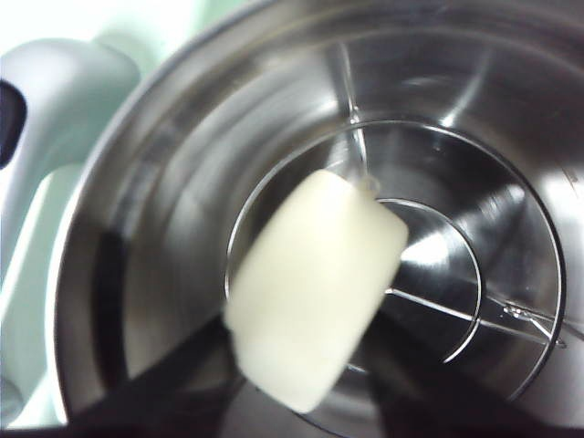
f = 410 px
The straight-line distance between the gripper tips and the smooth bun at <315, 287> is 1.1 in.
